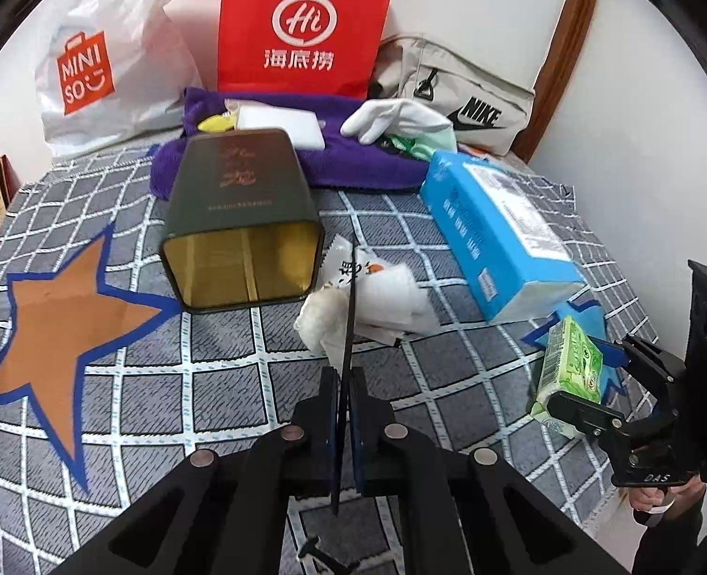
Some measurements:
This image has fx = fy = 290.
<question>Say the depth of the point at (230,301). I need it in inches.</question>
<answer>Approximately 6.1 inches.</answer>
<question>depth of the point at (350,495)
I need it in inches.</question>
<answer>Approximately 4.4 inches.</answer>
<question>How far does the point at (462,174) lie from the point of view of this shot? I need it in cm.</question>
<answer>Approximately 21.9 centimetres.</answer>
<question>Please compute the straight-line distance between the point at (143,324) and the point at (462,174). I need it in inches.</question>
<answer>Approximately 10.2 inches.</answer>
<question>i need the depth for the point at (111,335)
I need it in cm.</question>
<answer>Approximately 12.5 centimetres.</answer>
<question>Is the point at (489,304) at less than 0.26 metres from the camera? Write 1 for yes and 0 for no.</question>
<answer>1</answer>
